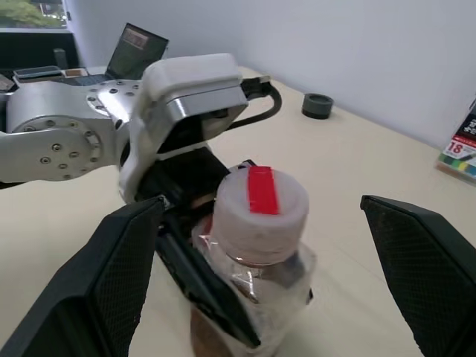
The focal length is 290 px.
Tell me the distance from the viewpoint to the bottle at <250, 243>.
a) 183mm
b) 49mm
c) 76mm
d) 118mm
d) 118mm
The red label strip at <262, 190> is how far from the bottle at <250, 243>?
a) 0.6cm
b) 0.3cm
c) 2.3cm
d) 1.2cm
c) 2.3cm
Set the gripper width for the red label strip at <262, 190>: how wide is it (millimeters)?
11mm
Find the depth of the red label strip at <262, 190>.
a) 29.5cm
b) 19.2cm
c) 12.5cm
c) 12.5cm
